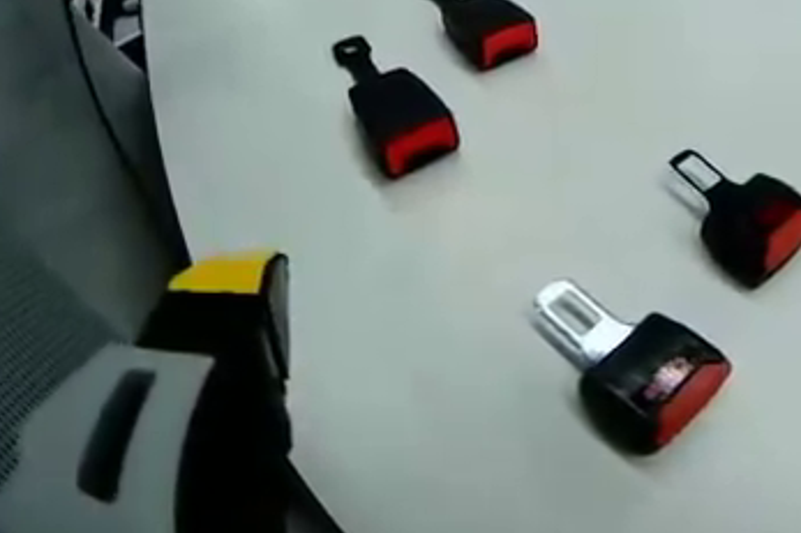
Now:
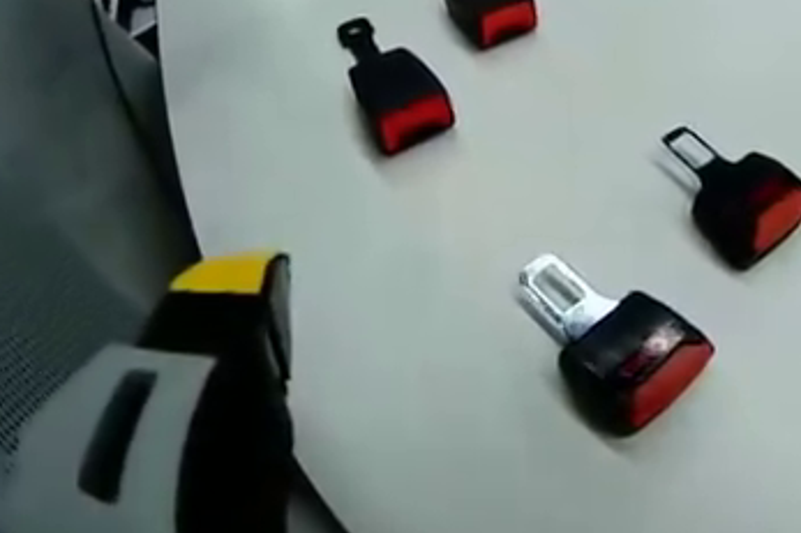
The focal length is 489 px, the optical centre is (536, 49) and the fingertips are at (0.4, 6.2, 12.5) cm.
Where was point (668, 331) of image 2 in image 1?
[688, 351]
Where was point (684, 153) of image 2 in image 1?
[691, 175]
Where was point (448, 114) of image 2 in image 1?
[454, 136]
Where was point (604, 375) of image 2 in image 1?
[628, 397]
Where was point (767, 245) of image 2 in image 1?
[776, 264]
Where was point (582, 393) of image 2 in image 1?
[603, 415]
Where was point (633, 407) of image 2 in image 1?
[657, 426]
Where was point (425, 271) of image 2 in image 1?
[435, 297]
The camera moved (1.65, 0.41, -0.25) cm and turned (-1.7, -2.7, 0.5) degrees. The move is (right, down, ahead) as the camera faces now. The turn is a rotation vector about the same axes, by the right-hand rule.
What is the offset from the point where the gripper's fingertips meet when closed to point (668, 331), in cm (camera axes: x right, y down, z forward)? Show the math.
In image 1: (688, 351)
Lens distortion: too large to triangulate
Depth: about 15.6 cm
Right of the camera: about 4.9 cm
Down from the camera: about 10.5 cm
From the fingertips = (right, down, depth) - fingertips = (4.9, 10.5, 15.6) - (0.4, 6.2, 12.5) = (4.5, 4.3, 3.1) cm
Between the fingers? no
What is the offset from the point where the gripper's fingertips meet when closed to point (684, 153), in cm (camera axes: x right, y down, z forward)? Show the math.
In image 1: (691, 175)
Lens distortion: small
Without the rotation = (691, 175) rotated by (1.7, 2.7, -0.5) degrees = (717, 160)
Parallax in x = 717 - 684 = 33 px
Pixels from centre = 717 - 536 = 181 px
Depth = (focal length * move right - pixels from centre * move ahead) / parallax = (489 * 1.65 - 181 * (-0.25)) / 33 = (806.85 - (-45.25)) / 33 = 852.1 / 33 = 25.8 cm
Right of the camera: about 8.2 cm
Down from the camera: about 5.7 cm
From the fingertips = (right, down, depth) - fingertips = (8.2, 5.7, 25.8) - (0.4, 6.2, 12.5) = (7.8, -0.5, 13.3) cm
Between the fingers? no
